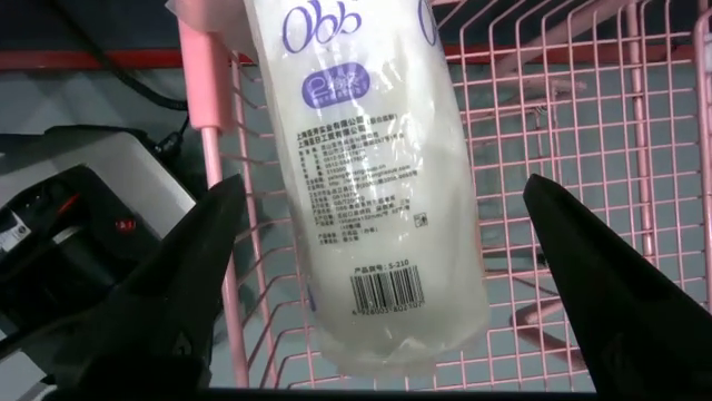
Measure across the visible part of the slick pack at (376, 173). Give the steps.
Real size ≈ 7.8 cm
Edges: (288, 193), (466, 154)
Size in pixels = sqrt((466 - 288)^2 + (193 - 154)^2) = 182 px
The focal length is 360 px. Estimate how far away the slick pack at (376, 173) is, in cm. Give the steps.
Distance = focal length * real size / size in pixels = 360 * 7.8 / 182 = 15.4 cm
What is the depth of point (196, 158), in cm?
74.1
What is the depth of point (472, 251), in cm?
15.6
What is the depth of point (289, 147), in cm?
15.1
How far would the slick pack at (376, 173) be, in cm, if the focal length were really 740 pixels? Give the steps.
Distance = focal length * real size / size in pixels = 740 * 7.8 / 182 = 31.7 cm
